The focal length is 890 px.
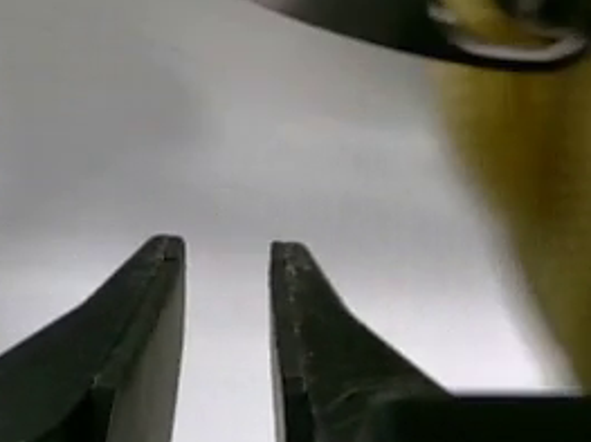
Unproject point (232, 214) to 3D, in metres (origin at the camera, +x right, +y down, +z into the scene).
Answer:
(-0.016, -0.002, 0.218)

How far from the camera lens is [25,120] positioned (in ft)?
0.617

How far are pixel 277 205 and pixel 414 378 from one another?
0.130 metres

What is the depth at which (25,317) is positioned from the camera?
10.4cm

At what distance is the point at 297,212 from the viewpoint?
222mm

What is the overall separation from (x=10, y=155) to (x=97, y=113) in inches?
0.90

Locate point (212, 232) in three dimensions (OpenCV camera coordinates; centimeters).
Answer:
(-2.1, 0.3, 22.1)

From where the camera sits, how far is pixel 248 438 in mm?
286

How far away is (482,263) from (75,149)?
0.116 metres

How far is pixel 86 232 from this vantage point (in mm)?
214

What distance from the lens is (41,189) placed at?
0.202 metres

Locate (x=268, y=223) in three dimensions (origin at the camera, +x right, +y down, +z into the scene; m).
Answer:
(-0.007, 0.000, 0.223)

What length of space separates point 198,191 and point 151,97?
30mm

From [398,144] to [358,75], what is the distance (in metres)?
0.024

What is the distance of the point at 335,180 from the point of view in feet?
0.711

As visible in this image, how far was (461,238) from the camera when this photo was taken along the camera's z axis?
23.9cm

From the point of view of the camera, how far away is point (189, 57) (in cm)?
18.5
